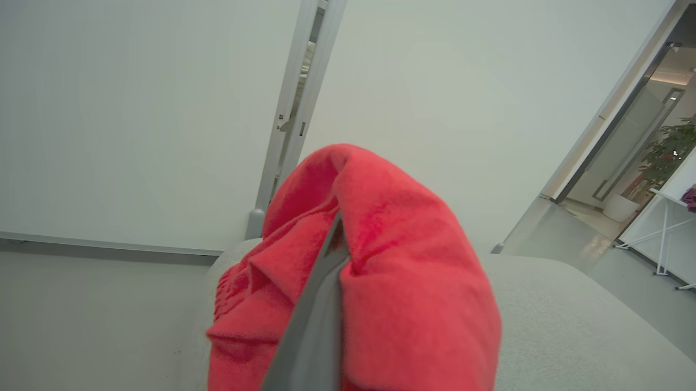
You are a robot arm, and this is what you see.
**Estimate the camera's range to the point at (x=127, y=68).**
Roughly 497mm.

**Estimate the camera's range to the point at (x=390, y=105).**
Roughly 688mm.

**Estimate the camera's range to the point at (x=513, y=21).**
Roughly 658mm.

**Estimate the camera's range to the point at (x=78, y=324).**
Roughly 528mm.

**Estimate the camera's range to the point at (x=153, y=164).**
Roughly 600mm.

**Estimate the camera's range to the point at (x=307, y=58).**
Roughly 587mm.

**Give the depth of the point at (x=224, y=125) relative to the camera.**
Roughly 605mm.

